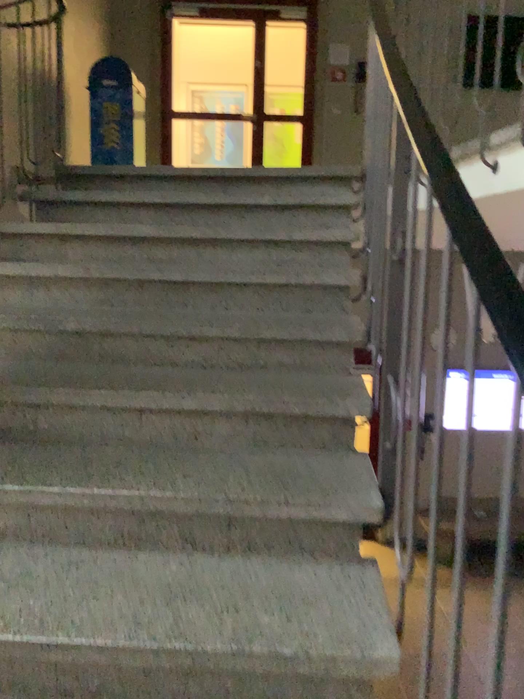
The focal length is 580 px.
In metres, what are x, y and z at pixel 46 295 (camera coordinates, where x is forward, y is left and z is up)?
(2.26, 0.84, 0.18)

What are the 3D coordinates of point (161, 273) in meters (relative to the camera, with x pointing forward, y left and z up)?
(2.32, 0.40, 0.28)

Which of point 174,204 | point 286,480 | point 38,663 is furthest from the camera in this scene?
point 174,204

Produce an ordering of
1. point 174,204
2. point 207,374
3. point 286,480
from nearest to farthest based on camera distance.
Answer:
point 286,480 → point 207,374 → point 174,204

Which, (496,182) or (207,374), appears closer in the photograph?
(207,374)

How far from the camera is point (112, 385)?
1.83m

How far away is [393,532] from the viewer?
1.23 m

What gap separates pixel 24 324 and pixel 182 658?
1.37 metres

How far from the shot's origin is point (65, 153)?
3344 millimetres

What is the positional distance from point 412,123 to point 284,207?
131 cm

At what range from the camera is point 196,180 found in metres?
2.75

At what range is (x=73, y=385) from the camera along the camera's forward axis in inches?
72.2

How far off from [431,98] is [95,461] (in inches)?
81.0

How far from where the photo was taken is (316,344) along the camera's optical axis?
194 cm

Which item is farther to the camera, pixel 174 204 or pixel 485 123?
pixel 174 204

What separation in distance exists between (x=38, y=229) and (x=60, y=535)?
1677 mm

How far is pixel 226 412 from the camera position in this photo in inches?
63.9

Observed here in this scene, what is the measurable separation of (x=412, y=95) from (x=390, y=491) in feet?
3.30

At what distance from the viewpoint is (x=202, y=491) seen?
1.38 m

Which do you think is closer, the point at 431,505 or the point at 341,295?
the point at 431,505

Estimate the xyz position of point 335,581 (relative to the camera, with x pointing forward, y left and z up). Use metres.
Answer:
(1.29, -0.17, -0.53)

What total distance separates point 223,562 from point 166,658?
0.96ft

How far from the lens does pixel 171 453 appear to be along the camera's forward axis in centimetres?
161
